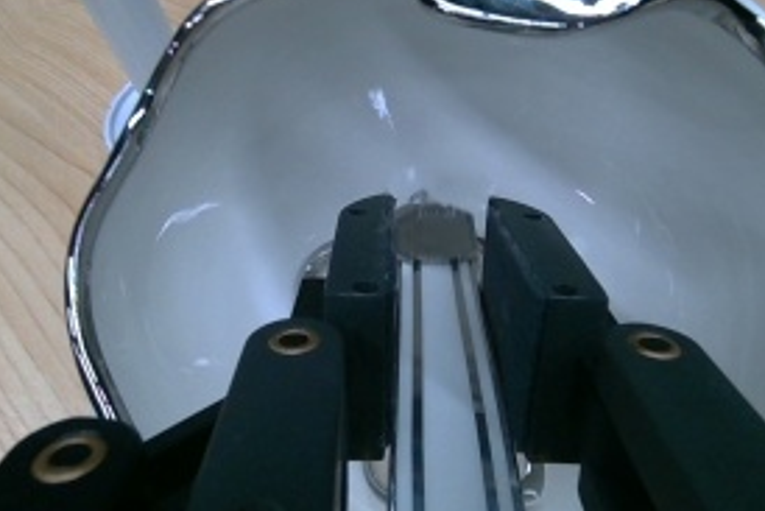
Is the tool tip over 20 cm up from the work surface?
no
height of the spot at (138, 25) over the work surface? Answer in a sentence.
Measured up from the work surface, the spot at (138, 25) is at 6.0 cm.
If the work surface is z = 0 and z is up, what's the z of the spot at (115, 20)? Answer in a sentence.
Relative to the work surface, the height of the spot at (115, 20) is 6.4 cm.
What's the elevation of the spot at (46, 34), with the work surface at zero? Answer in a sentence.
Relative to the work surface, the height of the spot at (46, 34) is 0.0 cm.
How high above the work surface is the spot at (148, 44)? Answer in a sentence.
Measured up from the work surface, the spot at (148, 44) is at 5.4 cm.
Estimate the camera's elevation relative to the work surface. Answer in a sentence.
The camera is 17.8 cm above the work surface.
